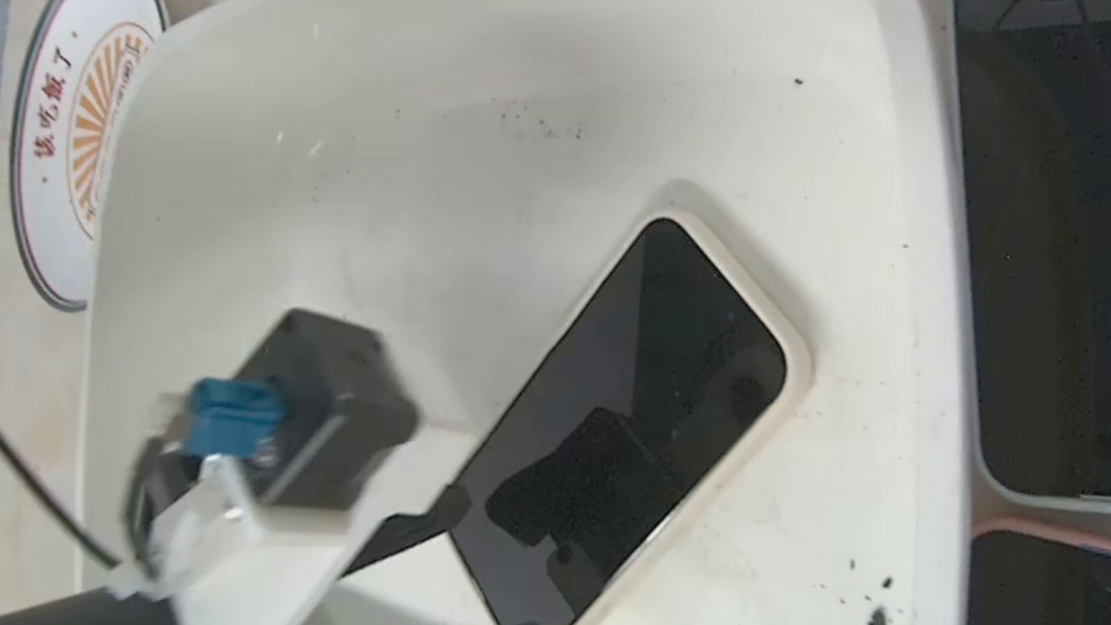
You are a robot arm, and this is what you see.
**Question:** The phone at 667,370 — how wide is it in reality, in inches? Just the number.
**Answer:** 2.6

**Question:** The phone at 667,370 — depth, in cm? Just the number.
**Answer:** 27.6

